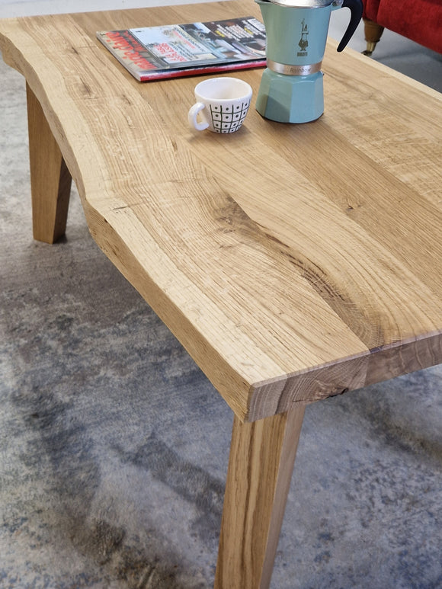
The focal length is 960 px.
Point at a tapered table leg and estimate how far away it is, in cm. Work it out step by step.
Pixel: (46, 176)
Endpoints: (27, 86), (53, 241)
Apparent size = √((53 - 27)² + (241 - 86)²) = 157 px
Real size ≈ 28.7 cm
Distance = focal length · real size / apparent size = 960 · 28.7 / 157 = 175.5 cm
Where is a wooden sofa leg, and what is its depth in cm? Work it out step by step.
Pixel: (371, 35)
Endpoints: (369, 55), (373, 20)
Apparent size = √((373 - 369)² + (55 - 20)²) = 35 px
Real size ≈ 9.6 cm
Distance = focal length · real size / apparent size = 960 · 9.6 / 35 = 263.3 cm
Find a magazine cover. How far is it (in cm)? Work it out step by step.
Pixel: (188, 47)
Endpoints: (110, 52), (264, 44)
Apparent size = √((264 - 110)² + (52 - 44)²) = 154 px
Real size ≈ 24.9 cm
Distance = focal length · real size / apparent size = 960 · 24.9 / 154 = 155.2 cm
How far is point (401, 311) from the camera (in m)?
1.082
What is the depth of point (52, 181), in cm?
175.0
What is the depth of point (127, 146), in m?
1.300
